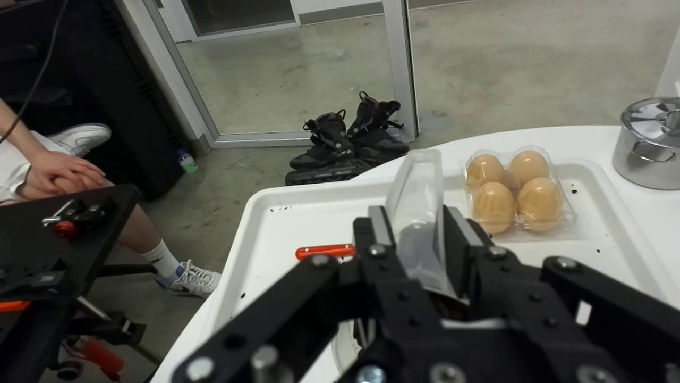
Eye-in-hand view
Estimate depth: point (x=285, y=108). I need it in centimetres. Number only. 235
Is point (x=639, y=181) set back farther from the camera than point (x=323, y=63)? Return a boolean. false
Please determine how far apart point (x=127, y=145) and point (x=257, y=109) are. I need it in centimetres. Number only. 90
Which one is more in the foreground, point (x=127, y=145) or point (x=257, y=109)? point (x=127, y=145)
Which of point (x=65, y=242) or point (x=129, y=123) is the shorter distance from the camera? point (x=65, y=242)
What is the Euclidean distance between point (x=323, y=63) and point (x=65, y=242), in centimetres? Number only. 238
